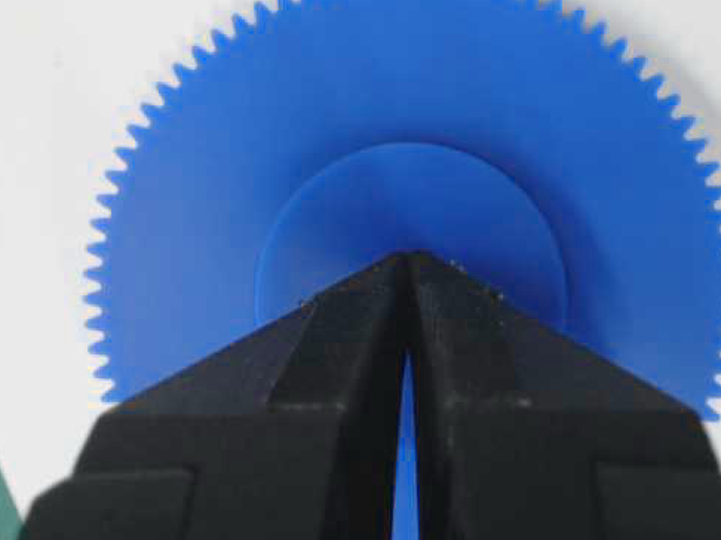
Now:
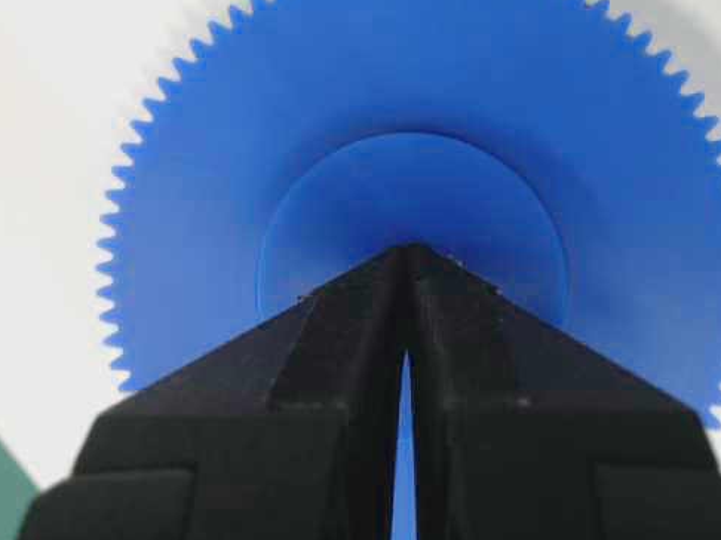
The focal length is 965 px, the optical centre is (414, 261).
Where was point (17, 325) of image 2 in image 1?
[3, 187]
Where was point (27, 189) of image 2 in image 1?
[59, 58]
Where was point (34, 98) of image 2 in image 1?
out of view
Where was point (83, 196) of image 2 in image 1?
[112, 82]
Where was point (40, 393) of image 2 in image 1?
[4, 261]
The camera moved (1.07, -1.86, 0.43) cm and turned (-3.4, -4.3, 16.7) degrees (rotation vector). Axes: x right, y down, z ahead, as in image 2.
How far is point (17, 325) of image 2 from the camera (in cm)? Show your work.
Same point in image 1: (3, 187)
Lens distortion: small
Without the rotation = (3, 187) rotated by (3.4, 4.3, -16.7) degrees = (72, 241)
Parallax in y = 241 - 325 = -84 px
Pixels from centre = 241 - 261 = -20 px
Depth = (focal length * move down - pixels from centre * move ahead) / parallax = (965 * (-1.86) - (-20) * 0.43) / (-84) = (-1794.9 - (-8.6)) / (-84) = -1786.3 / (-84) = 21.3 cm
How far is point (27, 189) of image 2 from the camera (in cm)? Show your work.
Same point in image 1: (59, 58)
Lens distortion: small
Without the rotation = (59, 58) rotated by (3.4, 4.3, -16.7) degrees = (84, 104)
Parallax in y = 104 - 189 = -85 px
Pixels from centre = 104 - 261 = -157 px
Depth = (focal length * move down - pixels from centre * move ahead) / parallax = (965 * (-1.86) - (-157) * 0.43) / (-85) = (-1794.9 - (-67.51)) / (-85) = -1727.39 / (-85) = 20.3 cm
